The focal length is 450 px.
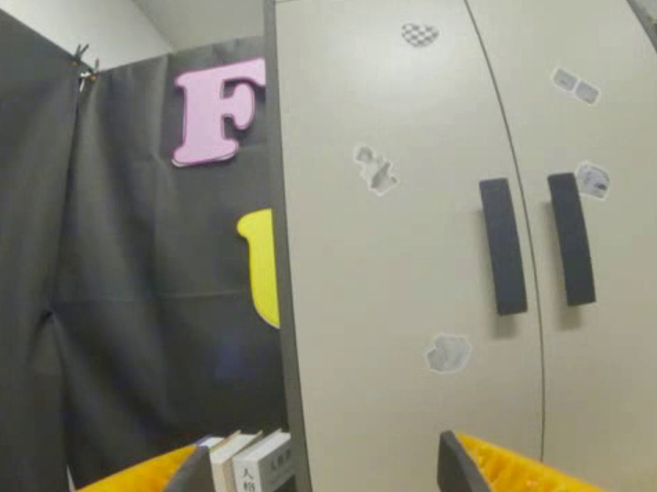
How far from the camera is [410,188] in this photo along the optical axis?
476 millimetres

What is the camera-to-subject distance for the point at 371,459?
0.447 metres

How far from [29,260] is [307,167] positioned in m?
0.893

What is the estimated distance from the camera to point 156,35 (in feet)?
7.695

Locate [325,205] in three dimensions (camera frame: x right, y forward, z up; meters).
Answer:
(-0.003, 0.492, 0.052)

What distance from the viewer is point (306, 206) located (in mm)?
496

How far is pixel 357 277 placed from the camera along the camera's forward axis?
475mm

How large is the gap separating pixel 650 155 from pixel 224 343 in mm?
1011

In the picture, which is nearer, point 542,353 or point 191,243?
point 542,353

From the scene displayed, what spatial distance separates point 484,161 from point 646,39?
35.3 centimetres

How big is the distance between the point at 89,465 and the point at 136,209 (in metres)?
0.874

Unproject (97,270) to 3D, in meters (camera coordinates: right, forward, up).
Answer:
(-0.632, 1.093, -0.079)

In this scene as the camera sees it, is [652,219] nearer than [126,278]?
Yes

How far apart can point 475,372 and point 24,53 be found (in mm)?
1395

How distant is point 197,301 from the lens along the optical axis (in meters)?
1.095

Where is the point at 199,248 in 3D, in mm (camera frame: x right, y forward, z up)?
(-336, 1120, -7)

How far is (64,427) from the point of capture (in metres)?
1.015

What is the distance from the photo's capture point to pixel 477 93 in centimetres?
47.6

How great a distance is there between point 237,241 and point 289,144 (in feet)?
2.129

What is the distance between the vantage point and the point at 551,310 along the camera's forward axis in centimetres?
43.0

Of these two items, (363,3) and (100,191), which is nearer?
(363,3)
